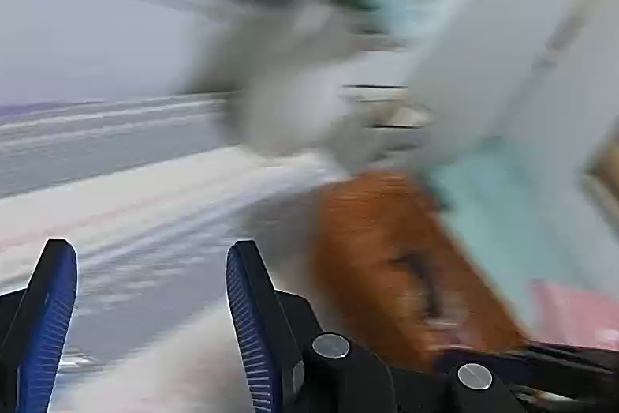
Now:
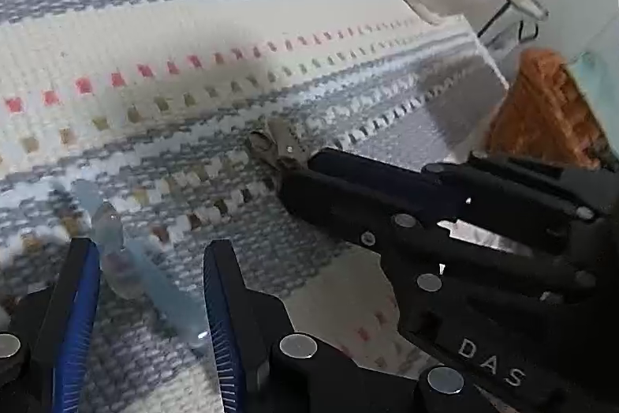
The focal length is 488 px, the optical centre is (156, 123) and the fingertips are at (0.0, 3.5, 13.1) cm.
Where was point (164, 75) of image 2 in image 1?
[28, 243]
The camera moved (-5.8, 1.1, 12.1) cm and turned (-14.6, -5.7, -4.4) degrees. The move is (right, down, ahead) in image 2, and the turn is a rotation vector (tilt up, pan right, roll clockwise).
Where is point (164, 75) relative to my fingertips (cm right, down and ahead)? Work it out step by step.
In image 1: (28, 243)
Lens distortion: too large to triangulate
Estimated depth ≈ 17.8 cm
Right of the camera = (x − centre x) × depth ÷ focal length = (164 − 156) × 17.8 ÷ 488 = 0.3 cm
Down from the camera = (y − centre y) × depth ÷ focal length = (75 − 123) × 17.8 ÷ 488 = -1.8 cm
From the fingertips = (right, down, depth) − fingertips = (0.3, -1.8, 17.8) − (0.0, 3.5, 13.1) = (0.3, -5.3, 4.7) cm
If I closed now, would that point be between the fingertips? no
